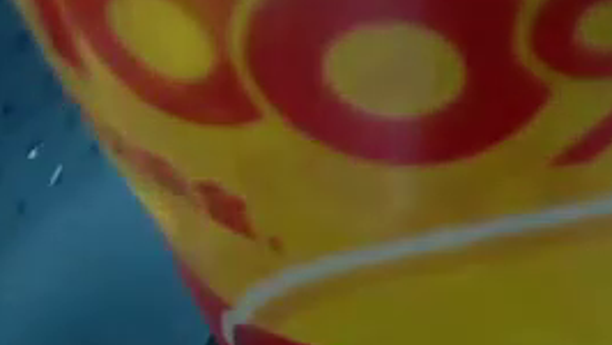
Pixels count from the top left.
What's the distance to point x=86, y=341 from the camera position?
approximately 37.4 cm
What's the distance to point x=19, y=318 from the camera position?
approximately 39.4 cm
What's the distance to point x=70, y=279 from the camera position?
approximately 40.3 cm
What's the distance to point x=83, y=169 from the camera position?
approximately 45.0 cm
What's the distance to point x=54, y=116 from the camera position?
approximately 43.3 cm
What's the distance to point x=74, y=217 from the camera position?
approximately 43.3 cm
